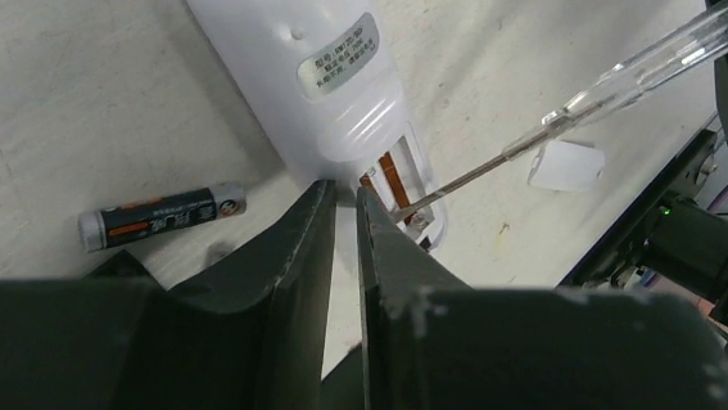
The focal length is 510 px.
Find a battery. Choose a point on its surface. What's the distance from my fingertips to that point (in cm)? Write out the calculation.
Where the fingertips would meet: pixel (345, 195), depth ≈ 14.9 cm
Battery: pixel (159, 215), depth ≈ 13.0 cm
Ahead = object depth - fingertip depth = 13.0 - 14.9 = -1.9 cm
Right of the fingertips ≈ -4.7 cm
Down from the fingertips ≈ 0.3 cm
Distance = √(ahead² + right² + down²) = √((-1.9)² + (-4.7)² + 0.3²) = 5.1 cm
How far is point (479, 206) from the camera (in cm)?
24.2
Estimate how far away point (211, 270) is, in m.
0.084
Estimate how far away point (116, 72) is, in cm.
11.8
